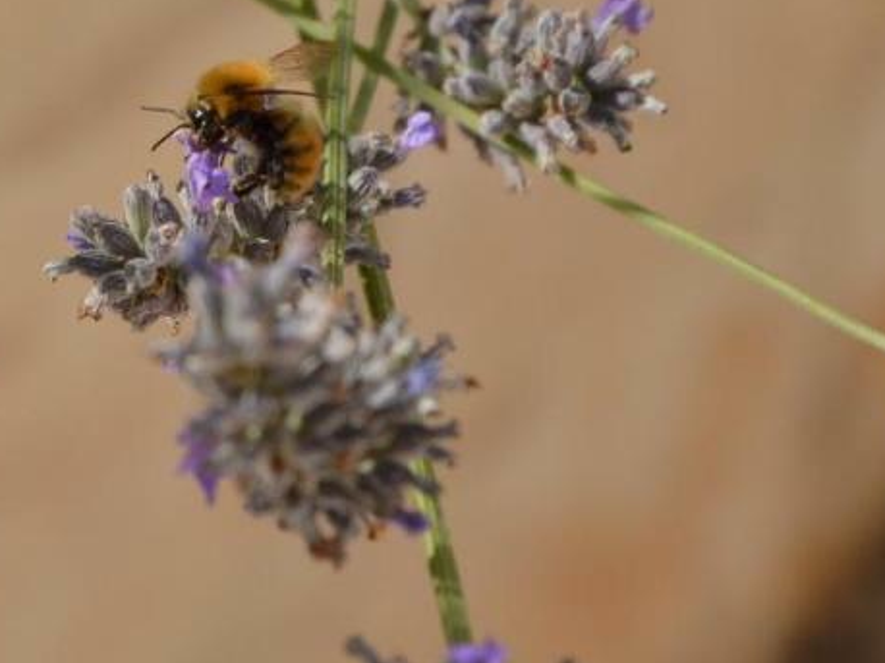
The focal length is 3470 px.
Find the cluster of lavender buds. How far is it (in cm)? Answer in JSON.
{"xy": [279, 339], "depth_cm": 23.3}
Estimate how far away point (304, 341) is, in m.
0.232
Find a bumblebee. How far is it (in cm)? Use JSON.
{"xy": [263, 116], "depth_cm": 29.4}
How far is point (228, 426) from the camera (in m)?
0.235
